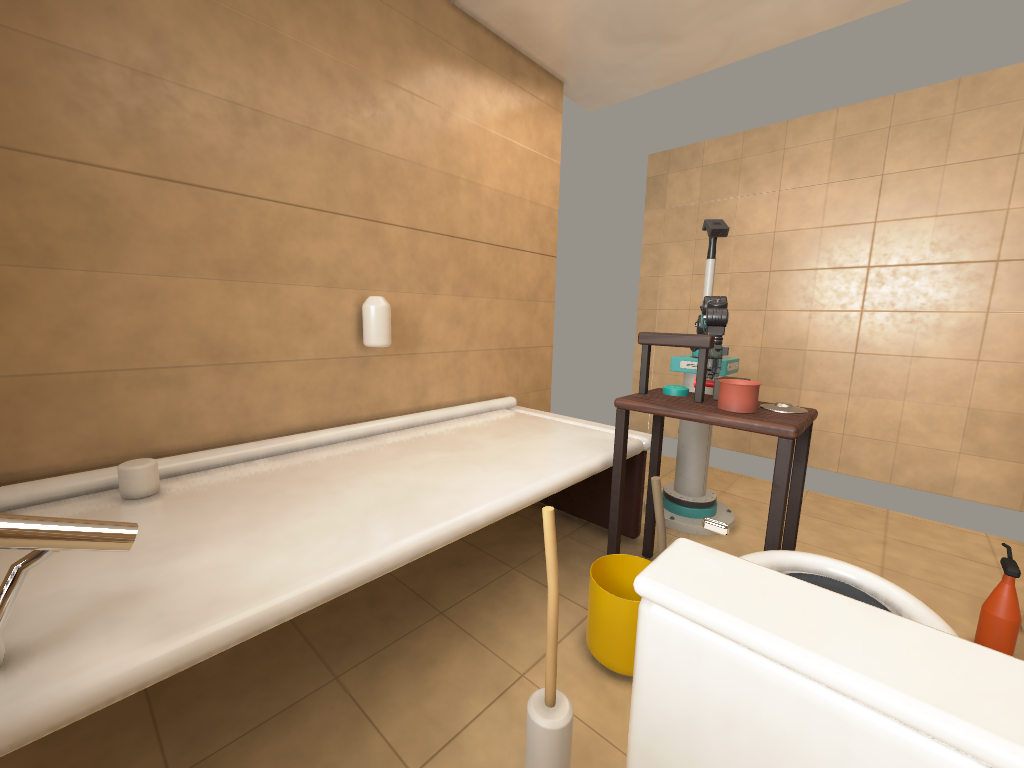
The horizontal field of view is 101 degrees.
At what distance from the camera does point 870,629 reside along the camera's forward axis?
493mm

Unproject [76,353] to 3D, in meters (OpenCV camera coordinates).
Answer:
(-1.292, -0.090, 1.262)

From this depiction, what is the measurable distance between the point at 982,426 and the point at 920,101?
2095 millimetres

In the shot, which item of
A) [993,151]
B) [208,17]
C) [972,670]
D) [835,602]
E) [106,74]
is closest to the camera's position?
[972,670]

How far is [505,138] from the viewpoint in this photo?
2409 mm

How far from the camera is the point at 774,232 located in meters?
3.311

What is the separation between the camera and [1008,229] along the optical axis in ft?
8.261

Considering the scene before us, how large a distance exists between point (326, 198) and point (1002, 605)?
2.831 meters

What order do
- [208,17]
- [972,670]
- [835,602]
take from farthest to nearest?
[208,17], [835,602], [972,670]

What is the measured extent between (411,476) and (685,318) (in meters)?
3.184

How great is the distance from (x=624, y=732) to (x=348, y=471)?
1129 mm

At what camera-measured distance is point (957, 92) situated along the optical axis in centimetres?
260.0

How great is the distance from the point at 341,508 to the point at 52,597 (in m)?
0.557

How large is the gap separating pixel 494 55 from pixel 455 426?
1985mm

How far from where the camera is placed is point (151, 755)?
105.5 centimetres

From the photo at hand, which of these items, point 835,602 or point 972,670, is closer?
point 972,670

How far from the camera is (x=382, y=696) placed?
123.4 centimetres

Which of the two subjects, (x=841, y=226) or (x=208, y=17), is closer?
(x=208, y=17)

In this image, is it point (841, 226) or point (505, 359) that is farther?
point (841, 226)

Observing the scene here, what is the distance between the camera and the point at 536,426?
2.157 metres

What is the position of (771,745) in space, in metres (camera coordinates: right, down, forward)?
(0.294, 0.410, 0.482)

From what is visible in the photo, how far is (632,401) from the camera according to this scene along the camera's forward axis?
1.582 m

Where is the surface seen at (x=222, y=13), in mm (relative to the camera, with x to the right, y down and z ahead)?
(-962, -1231, 1414)
